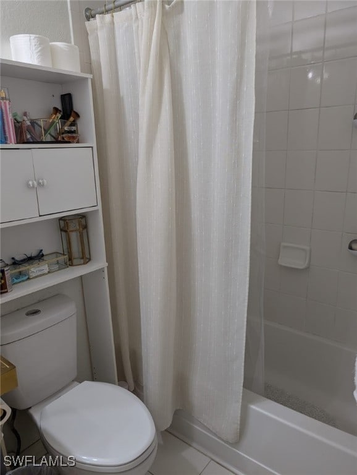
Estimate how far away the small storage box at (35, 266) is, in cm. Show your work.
Opposite edges: (10, 275), (67, 258)
True size parallel to the image plane: about 25.3 cm
Size in pixels = sqrt((67 - 10)^2 + (275 - 258)^2) = 59 px
Focal length: about 340 px
Depth = focal length * true size / size in pixels = 340 * 25.3 / 59 = 145.8 cm
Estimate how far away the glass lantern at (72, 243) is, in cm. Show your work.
Opposite edges: (71, 215), (78, 265)
True size parallel to the image plane: about 23.6 cm
Size in pixels = sqrt((78 - 71)^2 + (265 - 215)^2) = 50 px
Depth = focal length * true size / size in pixels = 340 * 23.6 / 50 = 160.5 cm
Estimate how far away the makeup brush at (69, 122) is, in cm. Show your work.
Opposite edges: (76, 112), (62, 133)
True size parallel to the image plane: about 10.9 cm
Size in pixels = sqrt((76 - 62)^2 + (133 - 112)^2) = 25 px
Depth = focal length * true size / size in pixels = 340 * 10.9 / 25 = 148.2 cm
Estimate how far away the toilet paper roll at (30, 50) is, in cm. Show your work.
Opposite edges: (10, 46), (51, 52)
True size parallel to the image plane: about 15.4 cm
Size in pixels = sqrt((51 - 10)^2 + (52 - 46)^2) = 41 px
Depth = focal length * true size / size in pixels = 340 * 15.4 / 41 = 127.7 cm
